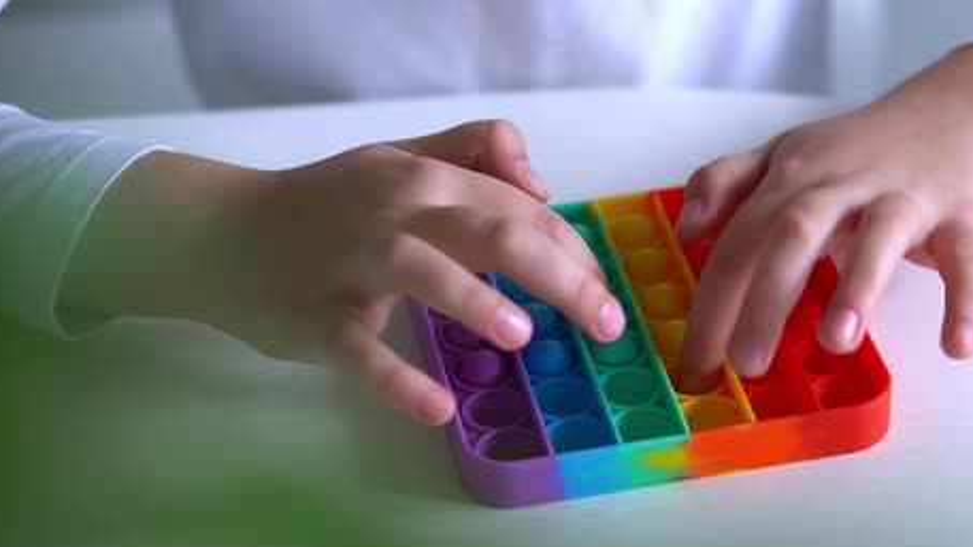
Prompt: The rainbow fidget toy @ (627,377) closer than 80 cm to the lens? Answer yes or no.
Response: Yes.

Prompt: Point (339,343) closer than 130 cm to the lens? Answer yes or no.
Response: Yes.

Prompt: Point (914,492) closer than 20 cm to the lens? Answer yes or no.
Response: No.

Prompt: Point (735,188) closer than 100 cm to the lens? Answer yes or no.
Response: Yes.

